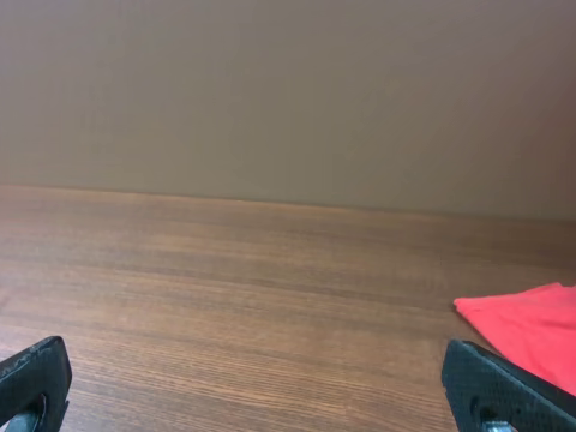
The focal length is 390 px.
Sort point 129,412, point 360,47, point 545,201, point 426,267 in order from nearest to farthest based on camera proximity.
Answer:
1. point 129,412
2. point 426,267
3. point 360,47
4. point 545,201

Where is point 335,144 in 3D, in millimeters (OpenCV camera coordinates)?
(69, -105, 577)

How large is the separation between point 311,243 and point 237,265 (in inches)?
4.26

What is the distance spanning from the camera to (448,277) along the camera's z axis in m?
0.453

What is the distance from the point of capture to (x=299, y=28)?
1.670 ft

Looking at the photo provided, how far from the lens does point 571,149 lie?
530 mm

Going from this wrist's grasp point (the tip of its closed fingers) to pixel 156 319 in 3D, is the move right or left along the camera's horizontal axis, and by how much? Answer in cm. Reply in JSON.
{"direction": "left", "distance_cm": 12.5}

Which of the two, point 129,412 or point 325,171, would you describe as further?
point 325,171

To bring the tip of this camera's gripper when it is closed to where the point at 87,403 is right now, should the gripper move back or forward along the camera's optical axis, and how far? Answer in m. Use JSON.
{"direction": "forward", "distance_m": 0.197}

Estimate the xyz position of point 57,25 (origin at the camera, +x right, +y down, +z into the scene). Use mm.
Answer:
(-344, -283, 554)

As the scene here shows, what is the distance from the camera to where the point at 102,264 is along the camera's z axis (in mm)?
467

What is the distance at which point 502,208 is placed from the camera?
58.3cm

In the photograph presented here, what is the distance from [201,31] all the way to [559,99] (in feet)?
1.553

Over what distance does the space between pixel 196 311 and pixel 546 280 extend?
389mm

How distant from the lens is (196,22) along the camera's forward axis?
52.3cm

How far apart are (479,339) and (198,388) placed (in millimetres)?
256

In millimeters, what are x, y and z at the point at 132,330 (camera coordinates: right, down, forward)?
(-149, 110, 364)

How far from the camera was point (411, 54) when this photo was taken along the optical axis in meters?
0.506

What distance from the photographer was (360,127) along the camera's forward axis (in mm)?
560

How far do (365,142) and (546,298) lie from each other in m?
0.291

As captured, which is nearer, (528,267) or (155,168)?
(528,267)

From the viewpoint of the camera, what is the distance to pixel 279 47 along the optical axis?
525mm

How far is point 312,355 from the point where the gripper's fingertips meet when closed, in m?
0.265

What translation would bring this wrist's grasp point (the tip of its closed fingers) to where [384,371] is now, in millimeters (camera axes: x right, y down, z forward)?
(86, 96, 236)

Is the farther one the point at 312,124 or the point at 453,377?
the point at 312,124

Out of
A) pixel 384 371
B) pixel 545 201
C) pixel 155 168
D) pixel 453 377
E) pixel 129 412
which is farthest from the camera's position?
pixel 155 168

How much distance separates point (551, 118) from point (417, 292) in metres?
0.301
